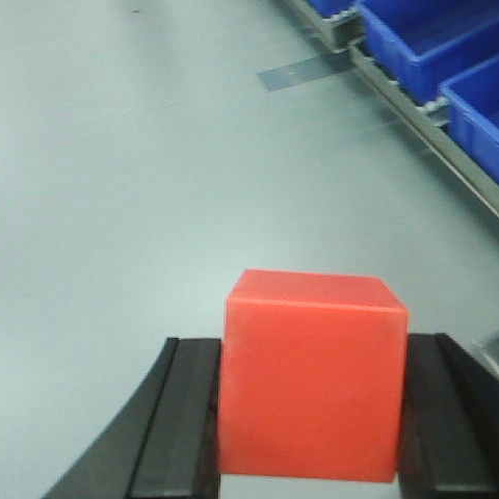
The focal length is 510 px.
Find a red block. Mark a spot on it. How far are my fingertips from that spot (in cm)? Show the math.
Where the fingertips would meet: pixel (306, 361), depth: about 12.0 cm
Red block: pixel (316, 343), depth: about 8.9 cm
Forward = object depth - fingertip depth = 8.9 - 12.0 = -3.1 cm
Right of the fingertips: about 0.2 cm
Down from the fingertips: about -1.1 cm
Straight-line distance = sqrt(forward^2 + right^2 + down^2) = sqrt((-3.1)^2 + 0.2^2 + (-1.1)^2) = 3.3 cm
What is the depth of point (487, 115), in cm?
176.2
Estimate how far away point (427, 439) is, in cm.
7.9
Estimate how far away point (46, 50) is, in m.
2.150
